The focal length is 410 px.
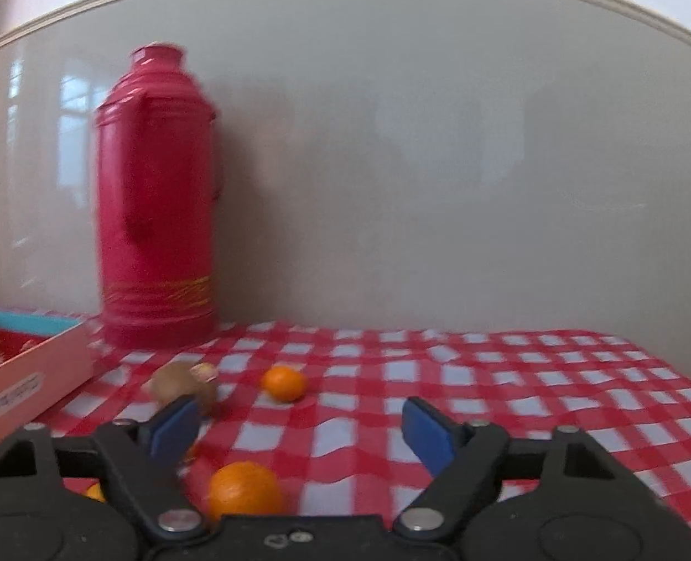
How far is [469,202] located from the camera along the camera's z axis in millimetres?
547

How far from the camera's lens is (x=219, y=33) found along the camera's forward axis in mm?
520

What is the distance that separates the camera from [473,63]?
0.51 meters

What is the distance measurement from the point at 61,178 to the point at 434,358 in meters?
0.64

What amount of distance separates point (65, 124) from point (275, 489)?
2.236 feet

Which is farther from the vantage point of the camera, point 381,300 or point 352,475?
point 381,300

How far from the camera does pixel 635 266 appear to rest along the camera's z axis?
54.4cm

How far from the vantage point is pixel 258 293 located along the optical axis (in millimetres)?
577

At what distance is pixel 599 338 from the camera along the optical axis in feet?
1.73

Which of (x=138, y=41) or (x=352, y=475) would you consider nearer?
(x=352, y=475)

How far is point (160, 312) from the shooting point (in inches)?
17.00

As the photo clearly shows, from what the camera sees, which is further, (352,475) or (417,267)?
(417,267)

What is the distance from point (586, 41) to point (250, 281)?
659 mm

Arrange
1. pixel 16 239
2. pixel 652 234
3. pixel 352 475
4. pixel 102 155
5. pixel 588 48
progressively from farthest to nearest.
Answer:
pixel 16 239, pixel 652 234, pixel 588 48, pixel 102 155, pixel 352 475

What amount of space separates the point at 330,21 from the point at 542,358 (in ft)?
1.75

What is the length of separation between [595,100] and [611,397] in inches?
17.38

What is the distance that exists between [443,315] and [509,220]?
0.17 metres

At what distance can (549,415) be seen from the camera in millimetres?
321

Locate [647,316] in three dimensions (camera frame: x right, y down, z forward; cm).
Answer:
(51.0, 5.1, 55.4)

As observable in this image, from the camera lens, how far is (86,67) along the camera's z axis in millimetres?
532

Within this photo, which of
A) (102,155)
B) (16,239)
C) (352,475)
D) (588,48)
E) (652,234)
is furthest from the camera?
(16,239)

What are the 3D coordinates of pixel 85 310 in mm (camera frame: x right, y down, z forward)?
(-437, 46, 598)

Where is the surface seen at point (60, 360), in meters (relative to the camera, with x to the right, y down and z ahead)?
(-0.252, 0.068, 0.298)
